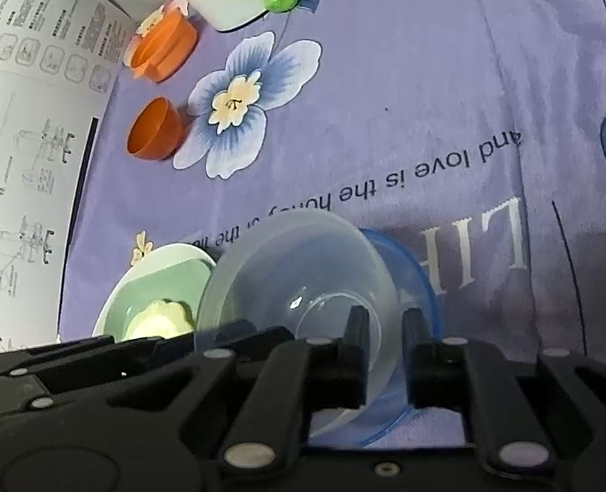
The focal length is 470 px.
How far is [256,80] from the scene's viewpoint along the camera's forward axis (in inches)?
16.01

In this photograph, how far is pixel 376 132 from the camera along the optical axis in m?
0.30

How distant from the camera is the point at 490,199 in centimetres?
22.7

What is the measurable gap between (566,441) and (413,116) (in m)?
0.25

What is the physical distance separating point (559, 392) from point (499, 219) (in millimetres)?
166

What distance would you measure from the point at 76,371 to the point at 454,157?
8.72 inches

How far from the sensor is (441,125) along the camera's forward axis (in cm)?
26.6

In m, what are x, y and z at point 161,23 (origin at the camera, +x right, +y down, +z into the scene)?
(-0.200, -0.289, 0.554)

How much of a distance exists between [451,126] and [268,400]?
9.06 inches

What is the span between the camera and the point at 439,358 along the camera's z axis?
9.6 centimetres

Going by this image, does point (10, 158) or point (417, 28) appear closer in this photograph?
point (417, 28)

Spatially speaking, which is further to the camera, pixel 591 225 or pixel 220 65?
pixel 220 65

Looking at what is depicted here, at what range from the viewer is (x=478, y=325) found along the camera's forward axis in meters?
0.21

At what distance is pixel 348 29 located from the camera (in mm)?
359

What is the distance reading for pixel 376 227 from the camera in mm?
265

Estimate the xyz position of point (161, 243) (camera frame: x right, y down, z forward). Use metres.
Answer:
(-0.123, -0.001, 0.392)

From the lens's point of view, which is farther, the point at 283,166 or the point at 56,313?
the point at 56,313
